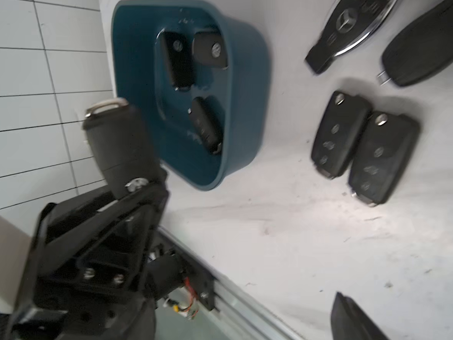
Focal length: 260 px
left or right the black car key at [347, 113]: right
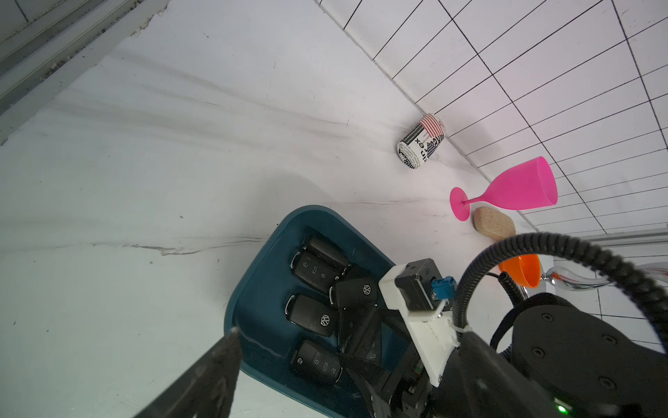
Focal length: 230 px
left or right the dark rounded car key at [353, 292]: right
